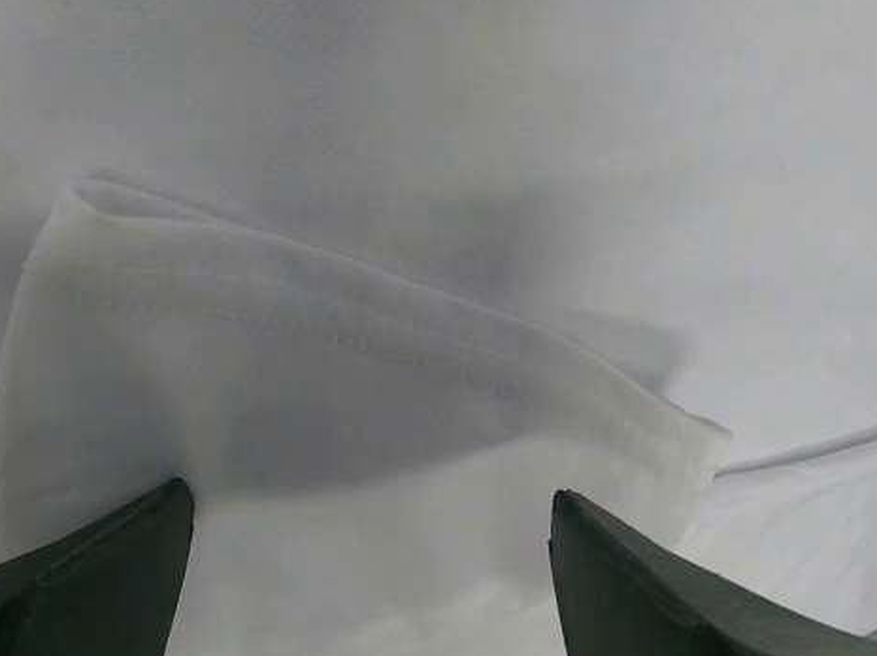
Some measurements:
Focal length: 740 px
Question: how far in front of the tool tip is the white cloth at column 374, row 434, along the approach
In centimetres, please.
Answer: 1.9 centimetres

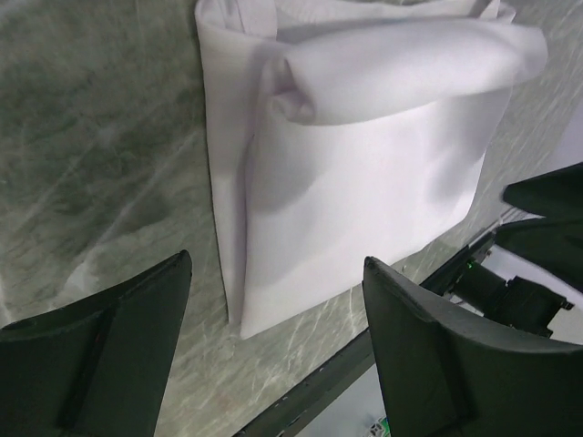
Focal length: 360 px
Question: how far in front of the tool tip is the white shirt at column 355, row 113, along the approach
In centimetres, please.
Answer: 3.6 centimetres

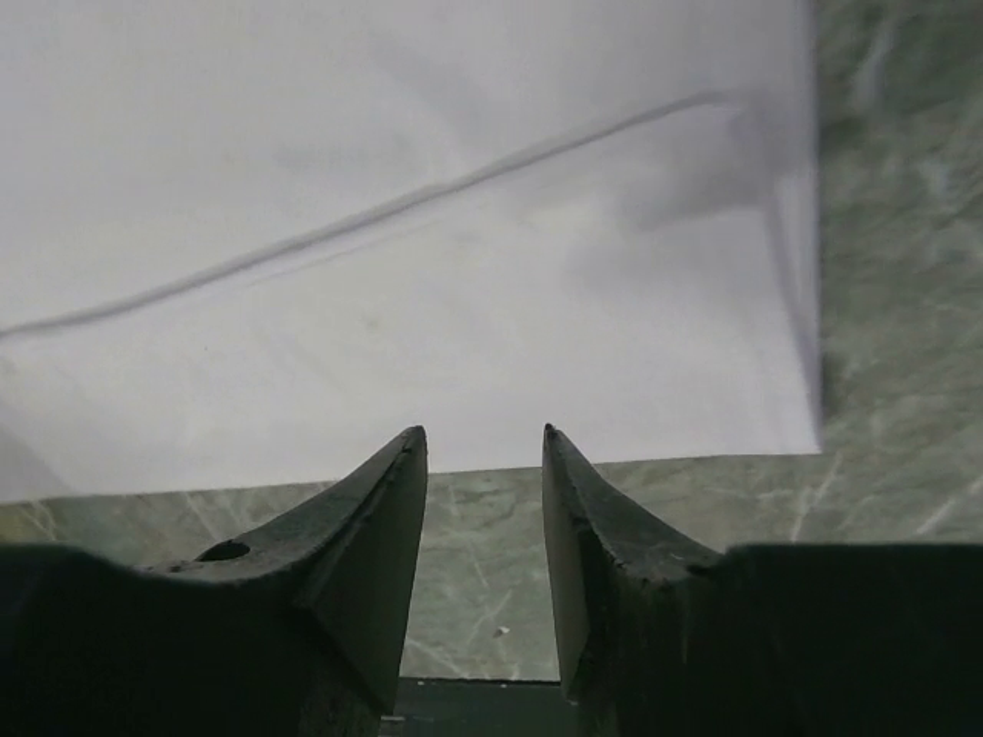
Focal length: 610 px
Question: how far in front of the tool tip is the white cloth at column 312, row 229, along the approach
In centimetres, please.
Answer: 8.8 centimetres

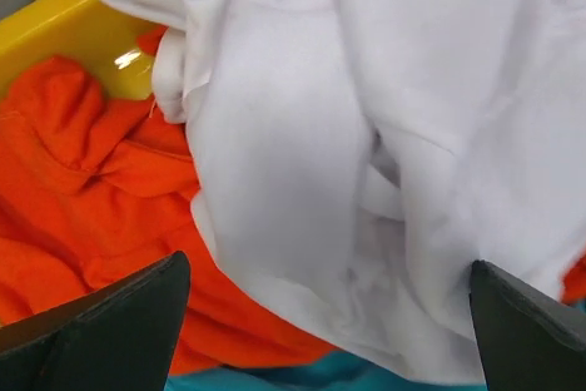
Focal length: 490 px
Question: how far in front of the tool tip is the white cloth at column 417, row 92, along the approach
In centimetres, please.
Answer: 4.2 centimetres

